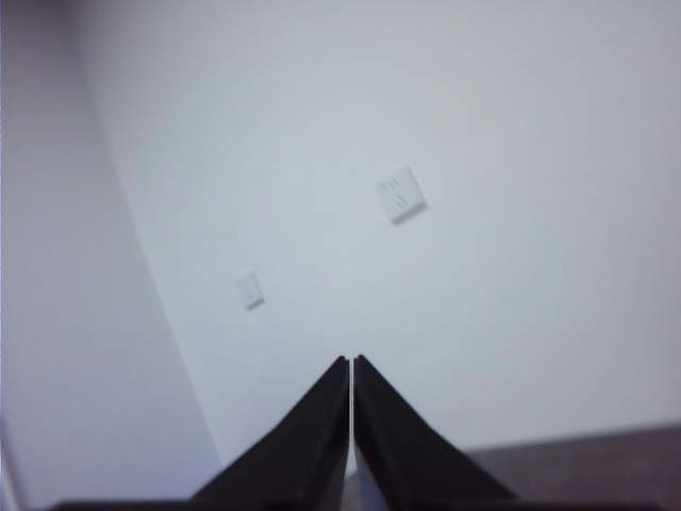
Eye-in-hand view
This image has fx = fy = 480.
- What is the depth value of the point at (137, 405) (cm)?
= 123.1
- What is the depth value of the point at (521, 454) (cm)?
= 82.0
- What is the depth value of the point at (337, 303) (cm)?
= 106.5
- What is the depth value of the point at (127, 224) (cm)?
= 140.6
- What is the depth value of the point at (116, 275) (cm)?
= 132.2
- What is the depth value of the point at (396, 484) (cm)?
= 6.9
